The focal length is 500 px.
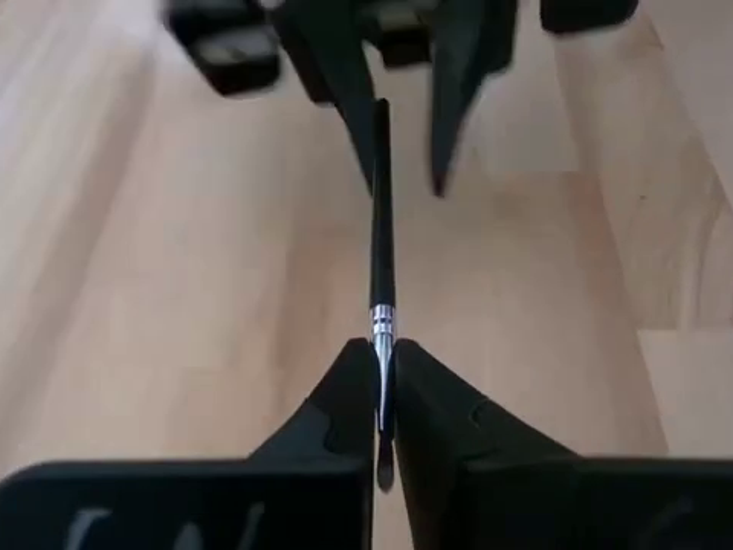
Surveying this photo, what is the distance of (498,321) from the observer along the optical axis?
198 millimetres

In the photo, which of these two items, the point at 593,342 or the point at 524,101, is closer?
the point at 593,342

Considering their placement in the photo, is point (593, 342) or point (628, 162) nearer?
point (593, 342)

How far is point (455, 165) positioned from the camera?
245mm

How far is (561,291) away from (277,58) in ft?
0.518

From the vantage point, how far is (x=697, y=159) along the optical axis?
22.4cm

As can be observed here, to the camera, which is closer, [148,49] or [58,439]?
[58,439]

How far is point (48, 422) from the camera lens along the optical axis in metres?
0.207

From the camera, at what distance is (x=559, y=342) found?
190mm

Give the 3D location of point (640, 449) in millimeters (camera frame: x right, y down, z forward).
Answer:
(90, 58, 167)

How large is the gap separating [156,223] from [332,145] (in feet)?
0.339

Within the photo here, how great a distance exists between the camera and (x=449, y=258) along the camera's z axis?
21.7cm

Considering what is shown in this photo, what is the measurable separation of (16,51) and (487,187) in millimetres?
408

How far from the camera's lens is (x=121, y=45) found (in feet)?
1.200

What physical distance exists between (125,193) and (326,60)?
0.163 meters

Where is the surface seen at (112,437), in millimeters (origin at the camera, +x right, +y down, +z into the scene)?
(-106, 68, 198)

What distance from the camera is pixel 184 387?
0.206 meters

